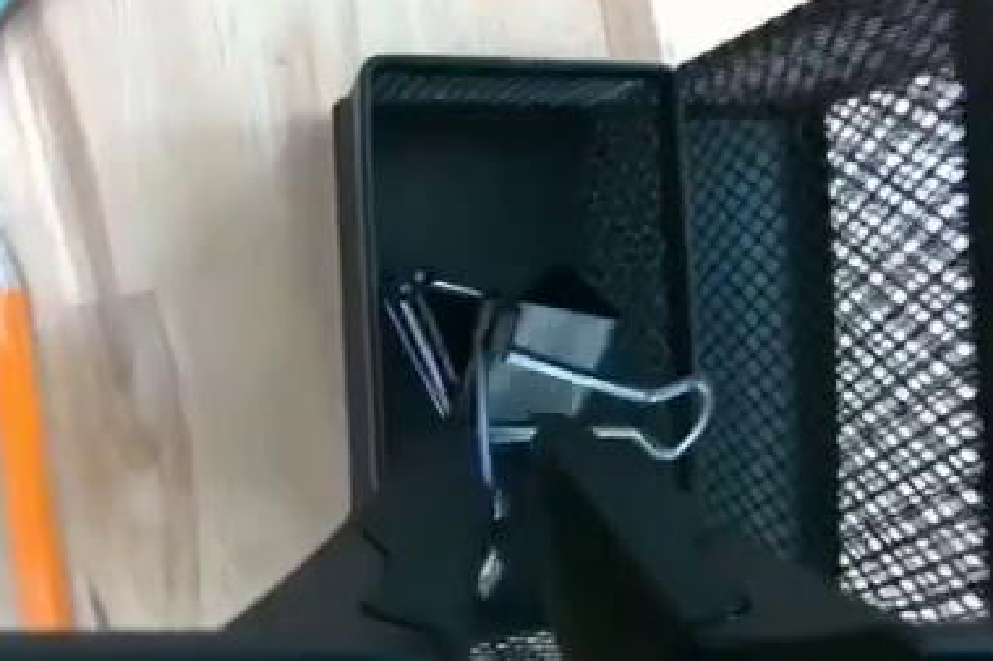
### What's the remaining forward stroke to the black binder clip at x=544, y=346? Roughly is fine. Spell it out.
Five centimetres.

